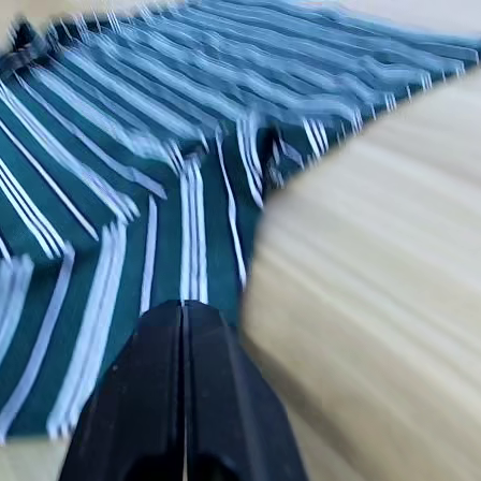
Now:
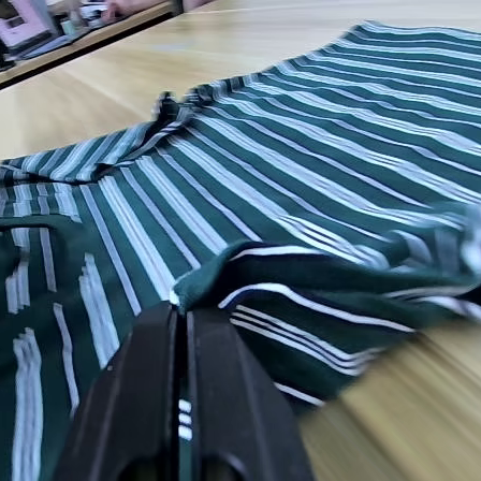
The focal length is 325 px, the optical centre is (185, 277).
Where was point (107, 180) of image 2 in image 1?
out of view
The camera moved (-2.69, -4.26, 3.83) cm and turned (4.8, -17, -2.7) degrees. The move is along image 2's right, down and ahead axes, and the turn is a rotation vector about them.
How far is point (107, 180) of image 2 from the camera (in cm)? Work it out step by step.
Same point in image 1: out of view, so can't triangulate
Depth by eye ≈ 26.5 cm
